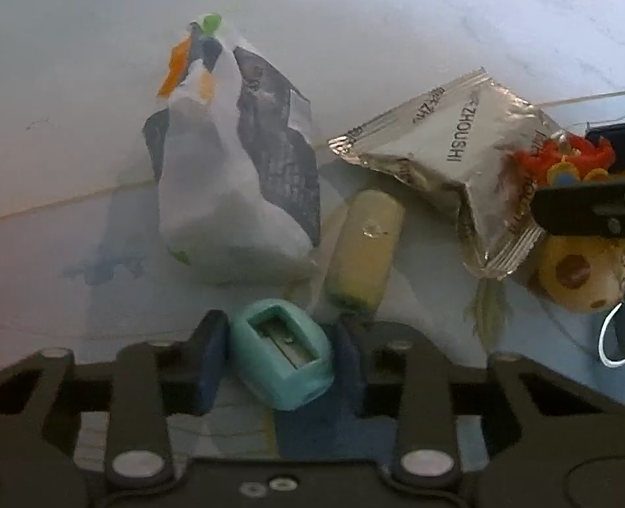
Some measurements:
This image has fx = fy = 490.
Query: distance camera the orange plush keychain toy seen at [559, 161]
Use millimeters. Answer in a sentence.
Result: The orange plush keychain toy seen at [559, 161] has a depth from the camera of 168 millimetres.
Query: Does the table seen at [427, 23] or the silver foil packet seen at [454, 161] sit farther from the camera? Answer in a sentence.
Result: Of the table seen at [427, 23] and the silver foil packet seen at [454, 161], the one sitting further away is the table.
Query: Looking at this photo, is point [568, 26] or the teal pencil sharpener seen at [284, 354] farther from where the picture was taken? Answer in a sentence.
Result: Between point [568, 26] and the teal pencil sharpener seen at [284, 354], the one lying at greater depth is point [568, 26].
